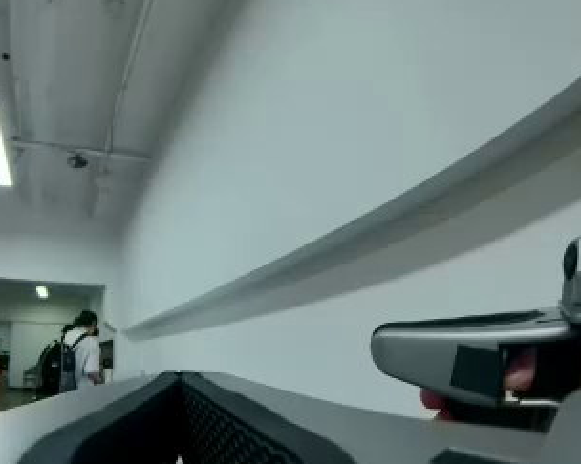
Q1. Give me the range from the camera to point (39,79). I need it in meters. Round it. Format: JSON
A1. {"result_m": 1.5}

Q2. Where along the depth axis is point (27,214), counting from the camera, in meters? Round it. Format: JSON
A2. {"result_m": 2.7}

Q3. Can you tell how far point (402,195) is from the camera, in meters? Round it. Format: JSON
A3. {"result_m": 0.7}

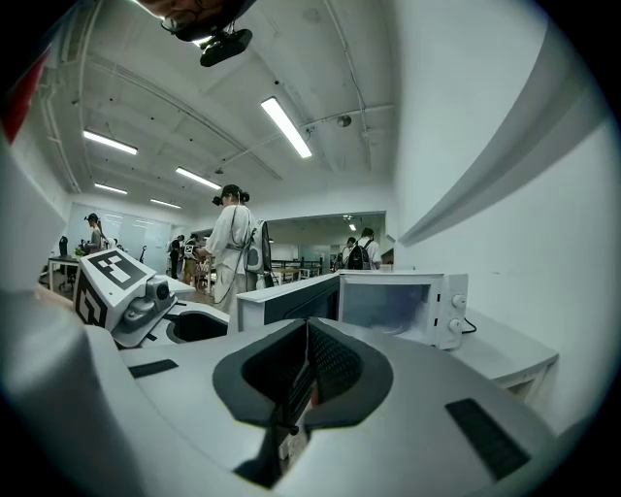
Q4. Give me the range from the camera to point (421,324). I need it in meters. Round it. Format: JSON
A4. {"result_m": 0.4}

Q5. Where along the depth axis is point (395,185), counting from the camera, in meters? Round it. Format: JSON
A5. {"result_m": 2.4}

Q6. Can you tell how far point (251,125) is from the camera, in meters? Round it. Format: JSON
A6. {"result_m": 2.1}

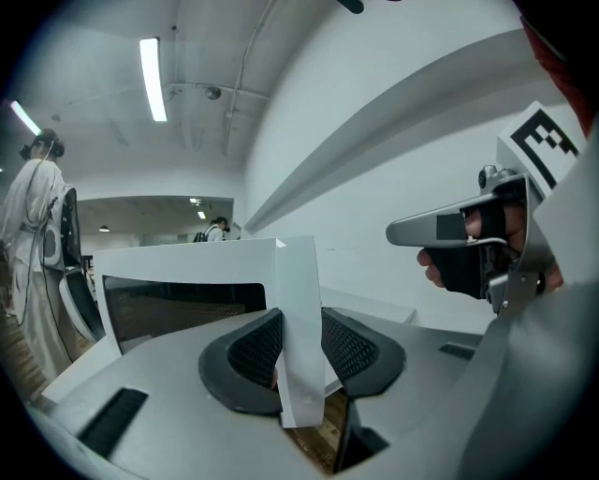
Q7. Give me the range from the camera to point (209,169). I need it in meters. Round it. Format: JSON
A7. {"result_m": 2.4}

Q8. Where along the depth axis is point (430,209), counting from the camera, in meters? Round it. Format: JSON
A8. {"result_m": 0.4}

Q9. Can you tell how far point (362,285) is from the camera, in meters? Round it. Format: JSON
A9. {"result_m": 0.6}

